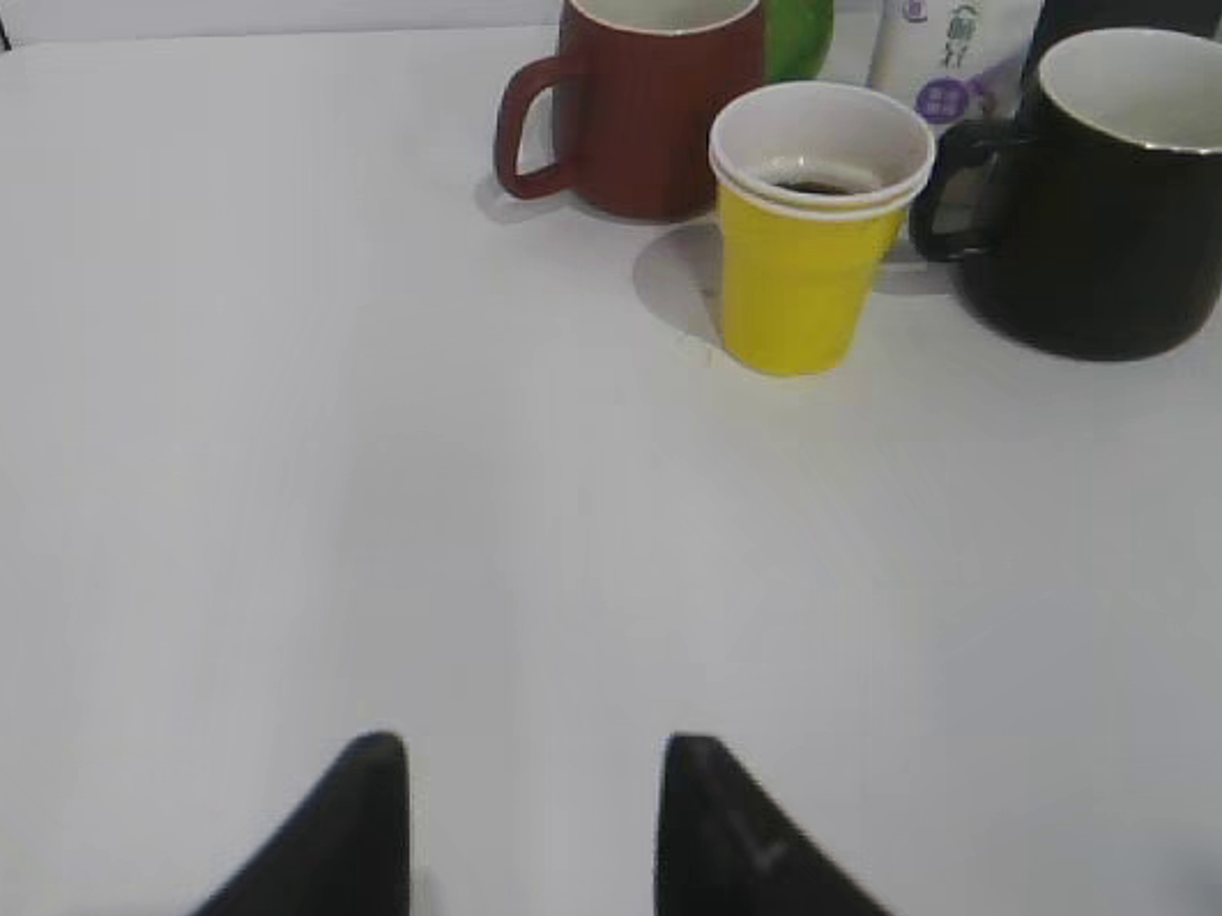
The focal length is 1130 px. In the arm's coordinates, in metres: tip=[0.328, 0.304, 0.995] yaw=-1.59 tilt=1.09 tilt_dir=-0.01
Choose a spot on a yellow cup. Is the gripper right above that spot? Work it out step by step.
Yellow cup: pixel (804, 258)
Spot straight below the gripper: below the picture
Error right in the picture ≈ 0.091 m
Error up in the picture ≈ 0.257 m
Picture right, in the arm's axes = (cos(yaw), sin(yaw)) = (cos(-1.59), sin(-1.59)) = (-0.019, -1.000)
Picture up, in the arm's axes = (-sin(yaw), cos(yaw)) = (1.000, -0.019)
Move = error right × picture right + error up × picture up = 0.091 × (-0.019, -1.000) + 0.257 × (1.000, -0.019) = (0.255, -0.096) m
New position = tip + move = (0.328, 0.304) + (0.255, -0.096) = (0.583, 0.208) m
Length of the move = √(0.255² + (-0.096)²) = 0.272 m
Lined up (within 0.02 m)? 0.272 ≥ 0.02, so no
